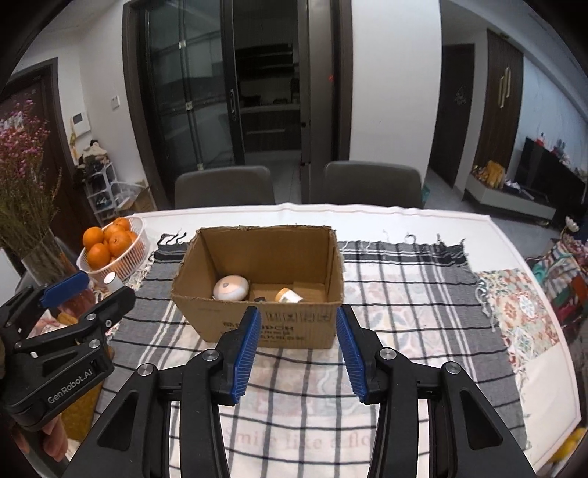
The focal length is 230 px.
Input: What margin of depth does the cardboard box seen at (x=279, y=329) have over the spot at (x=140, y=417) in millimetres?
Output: 265 mm
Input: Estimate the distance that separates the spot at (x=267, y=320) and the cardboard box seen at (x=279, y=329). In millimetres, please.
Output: 30 mm
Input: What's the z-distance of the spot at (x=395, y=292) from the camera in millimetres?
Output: 445 mm
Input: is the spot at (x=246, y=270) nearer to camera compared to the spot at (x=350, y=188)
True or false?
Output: true
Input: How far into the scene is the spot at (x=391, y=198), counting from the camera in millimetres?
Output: 730 mm
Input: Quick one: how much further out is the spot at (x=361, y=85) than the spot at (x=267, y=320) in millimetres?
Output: 757 mm
